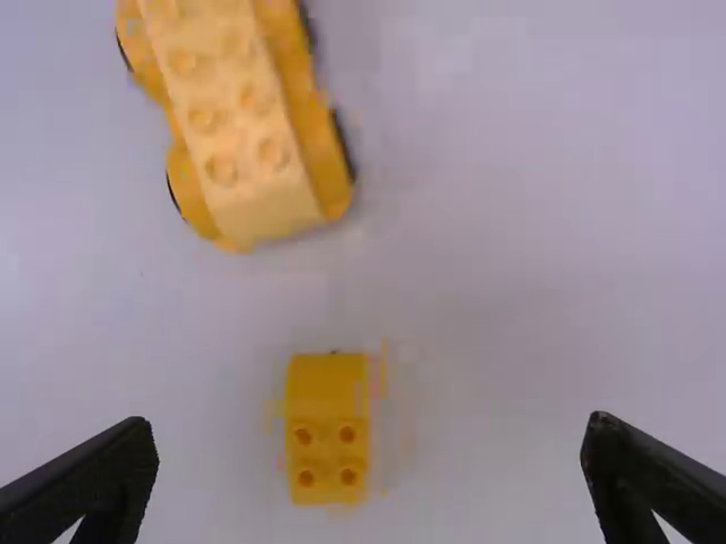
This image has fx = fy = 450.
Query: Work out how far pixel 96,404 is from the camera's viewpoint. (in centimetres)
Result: 18.2 centimetres.
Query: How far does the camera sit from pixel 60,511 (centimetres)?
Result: 6.8 centimetres.
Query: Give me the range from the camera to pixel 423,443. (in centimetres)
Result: 18.4 centimetres.
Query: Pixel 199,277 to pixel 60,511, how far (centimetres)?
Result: 11.5 centimetres.
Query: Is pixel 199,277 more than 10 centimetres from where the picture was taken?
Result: Yes.
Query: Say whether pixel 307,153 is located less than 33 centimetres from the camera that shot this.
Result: Yes.
